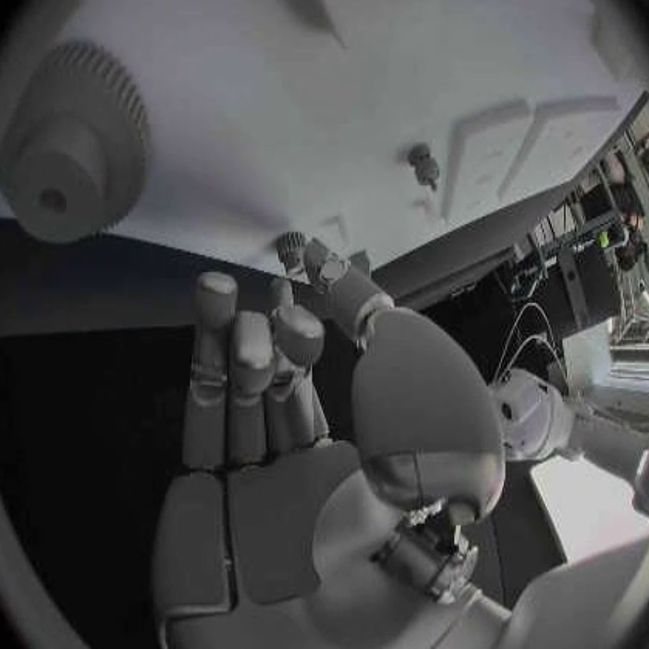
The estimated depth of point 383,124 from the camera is 76 mm.
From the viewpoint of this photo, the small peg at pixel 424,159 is 91 mm away.
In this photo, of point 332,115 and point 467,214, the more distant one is point 467,214.
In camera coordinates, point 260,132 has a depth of 65 mm.
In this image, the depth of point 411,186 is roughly 124 mm.
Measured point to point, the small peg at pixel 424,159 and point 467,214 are 139 mm apart.
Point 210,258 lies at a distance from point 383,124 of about 134 mm.
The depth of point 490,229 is 287 mm.
